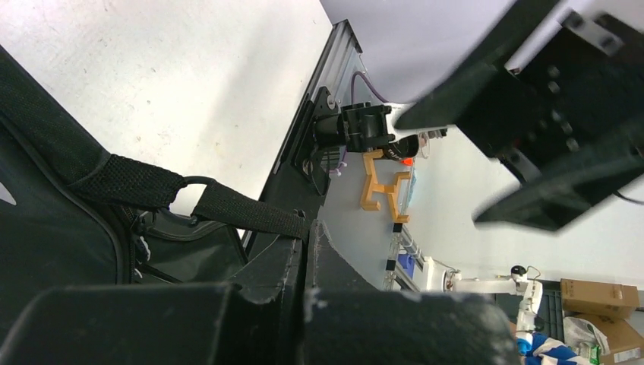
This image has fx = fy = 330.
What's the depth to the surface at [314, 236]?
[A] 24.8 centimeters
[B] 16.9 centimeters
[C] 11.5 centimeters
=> [C]
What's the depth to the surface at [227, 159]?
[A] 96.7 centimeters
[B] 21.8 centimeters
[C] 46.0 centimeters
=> [C]
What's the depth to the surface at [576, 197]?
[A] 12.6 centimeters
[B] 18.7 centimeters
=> [B]
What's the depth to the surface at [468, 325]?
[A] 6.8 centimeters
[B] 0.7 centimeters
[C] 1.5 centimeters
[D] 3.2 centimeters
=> [D]
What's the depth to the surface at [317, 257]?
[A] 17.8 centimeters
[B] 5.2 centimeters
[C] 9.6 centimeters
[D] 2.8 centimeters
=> [C]
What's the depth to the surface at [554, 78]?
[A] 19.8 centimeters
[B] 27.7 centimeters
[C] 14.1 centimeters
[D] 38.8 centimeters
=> [A]
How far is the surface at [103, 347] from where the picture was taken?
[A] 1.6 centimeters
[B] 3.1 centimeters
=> [B]
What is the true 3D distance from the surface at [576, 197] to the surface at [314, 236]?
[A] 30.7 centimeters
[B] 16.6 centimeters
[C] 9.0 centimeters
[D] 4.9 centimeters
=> [B]
